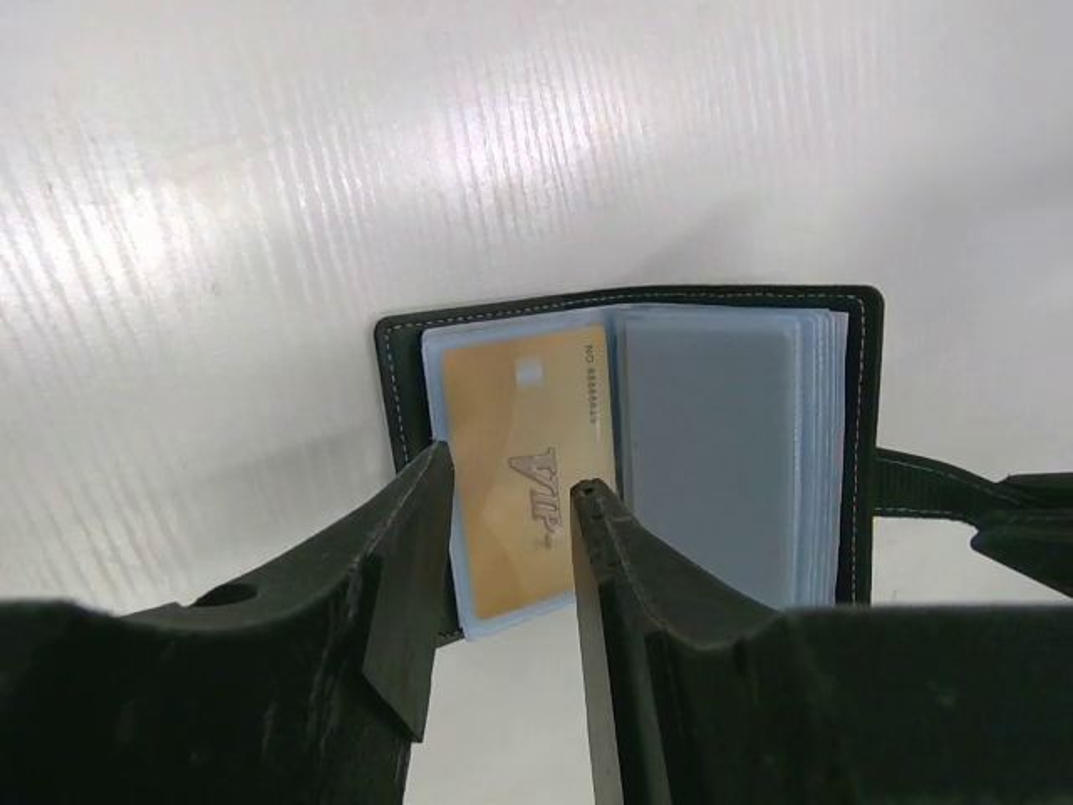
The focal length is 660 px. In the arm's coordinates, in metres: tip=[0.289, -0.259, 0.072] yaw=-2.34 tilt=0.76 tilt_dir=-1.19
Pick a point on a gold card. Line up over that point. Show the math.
Gold card: at (527, 398)
Where the gripper would land: (461, 447)
Offset right in the image ≈ 0.021 m
Offset up in the image ≈ 0.013 m
Image right, in the arm's axes = (cos(yaw), sin(yaw)) = (cos(-2.34), sin(-2.34)) = (-0.696, -0.718)
Image up, in the arm's axes = (-sin(yaw), cos(yaw)) = (0.718, -0.696)
Move = offset right × image right + offset up × image up = 0.021 × (-0.696, -0.718) + 0.013 × (0.718, -0.696) = (-0.005, -0.024) m
New position = tip + move = (0.289, -0.259) + (-0.005, -0.024) = (0.284, -0.283) m
Distance to move = √((-0.005)² + (-0.024)²) = 0.025 m
Lined up before the move (within 0.02 m)? 0.025 ≥ 0.02, so no
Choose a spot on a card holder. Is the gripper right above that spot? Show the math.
Card holder: at (862, 302)
Where the gripper would land: (461, 447)
Offset right in the image ≈ 0.086 m
Offset up in the image ≈ 0.042 m
Image right, in the arm's axes = (cos(yaw), sin(yaw)) = (cos(-2.34), sin(-2.34)) = (-0.696, -0.718)
Image up, in the arm's axes = (-sin(yaw), cos(yaw)) = (0.718, -0.696)
Move = offset right × image right + offset up × image up = 0.086 × (-0.696, -0.718) + 0.042 × (0.718, -0.696) = (-0.030, -0.091) m
New position = tip + move = (0.289, -0.259) + (-0.030, -0.091) = (0.259, -0.350) m
Distance to move = √((-0.030)² + (-0.091)²) = 0.096 m
Lined up (within 0.02 m)? 0.096 ≥ 0.02, so no
